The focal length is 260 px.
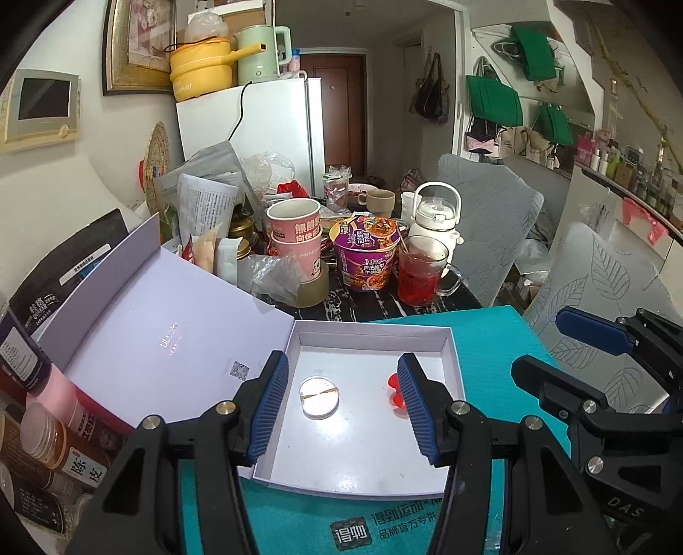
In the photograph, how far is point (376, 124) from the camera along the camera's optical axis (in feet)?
9.87

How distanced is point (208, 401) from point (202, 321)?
3.77 inches

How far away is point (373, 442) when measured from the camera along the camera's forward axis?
10.84 inches

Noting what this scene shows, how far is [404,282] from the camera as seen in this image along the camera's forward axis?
44.6cm

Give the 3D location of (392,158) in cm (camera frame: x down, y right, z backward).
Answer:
(-160.7, 64.9, -290.6)

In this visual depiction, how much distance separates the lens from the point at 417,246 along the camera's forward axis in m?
0.45

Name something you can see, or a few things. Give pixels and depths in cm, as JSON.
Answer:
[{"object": "round white disc", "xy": [319, 396], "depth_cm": 32.5}, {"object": "white box", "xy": [453, 354], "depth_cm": 31.3}, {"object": "teal mat", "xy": [491, 337], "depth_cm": 38.1}, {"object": "noodle bowl", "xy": [369, 256], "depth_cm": 44.6}]

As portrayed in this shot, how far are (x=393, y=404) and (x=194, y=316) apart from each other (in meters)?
0.27

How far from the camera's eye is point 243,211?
0.50 meters

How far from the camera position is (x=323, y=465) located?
254 millimetres

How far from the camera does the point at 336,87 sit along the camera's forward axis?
2833 mm

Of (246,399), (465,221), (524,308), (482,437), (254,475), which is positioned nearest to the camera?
(482,437)

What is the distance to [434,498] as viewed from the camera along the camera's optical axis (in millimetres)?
213

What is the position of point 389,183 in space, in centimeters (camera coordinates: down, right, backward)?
(-137.5, 63.8, -319.5)

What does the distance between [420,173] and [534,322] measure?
2173mm

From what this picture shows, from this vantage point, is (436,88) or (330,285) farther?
(436,88)

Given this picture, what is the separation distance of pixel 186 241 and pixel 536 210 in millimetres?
800
